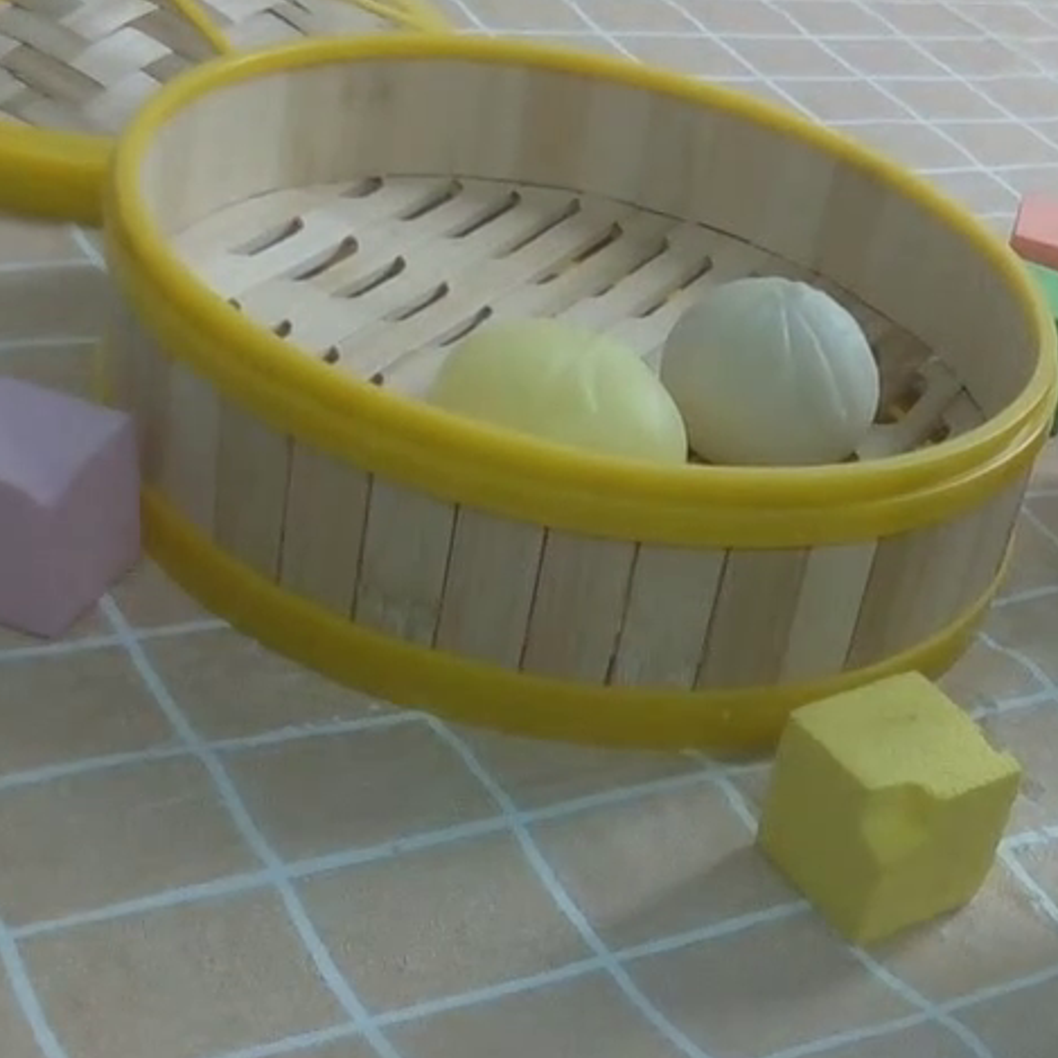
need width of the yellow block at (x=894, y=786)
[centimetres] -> Something like 5.3 cm.
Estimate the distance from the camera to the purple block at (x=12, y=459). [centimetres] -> That's 39.5 cm.
